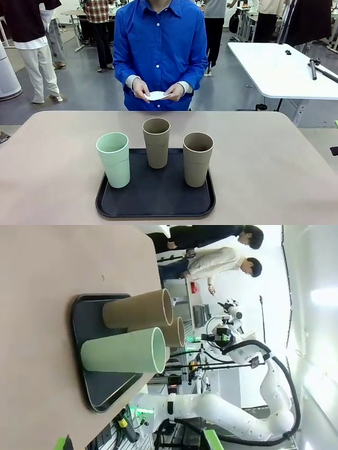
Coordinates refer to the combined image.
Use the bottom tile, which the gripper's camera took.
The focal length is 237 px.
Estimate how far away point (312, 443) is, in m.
2.863
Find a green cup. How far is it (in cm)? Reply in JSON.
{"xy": [124, 351], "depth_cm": 42.3}
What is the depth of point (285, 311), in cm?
317.2
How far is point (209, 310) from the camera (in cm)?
309.5
